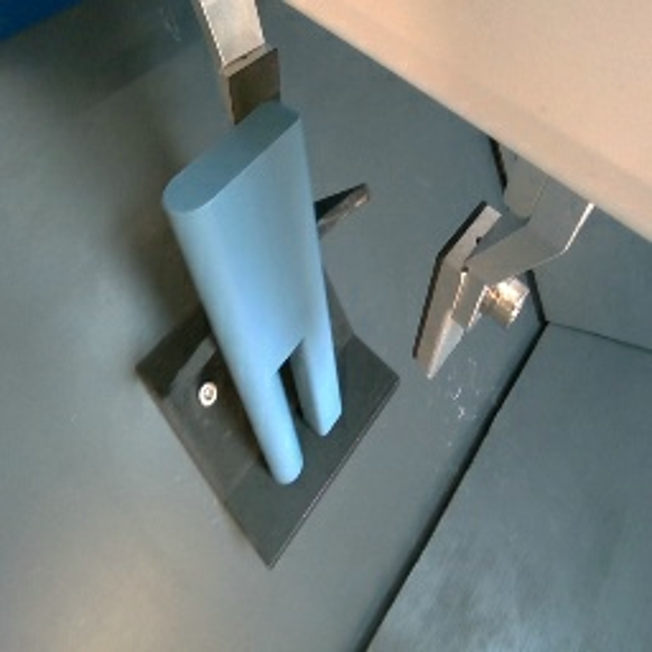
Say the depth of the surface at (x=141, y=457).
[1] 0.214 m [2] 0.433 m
1
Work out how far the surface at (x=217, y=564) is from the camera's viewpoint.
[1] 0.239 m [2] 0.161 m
1
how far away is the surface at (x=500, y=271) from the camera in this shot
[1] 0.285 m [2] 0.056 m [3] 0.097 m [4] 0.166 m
3
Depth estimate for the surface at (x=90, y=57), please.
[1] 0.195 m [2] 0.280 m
1
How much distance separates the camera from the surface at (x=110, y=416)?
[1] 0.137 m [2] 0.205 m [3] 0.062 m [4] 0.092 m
2
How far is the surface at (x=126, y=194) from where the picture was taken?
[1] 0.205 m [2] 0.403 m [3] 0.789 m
1
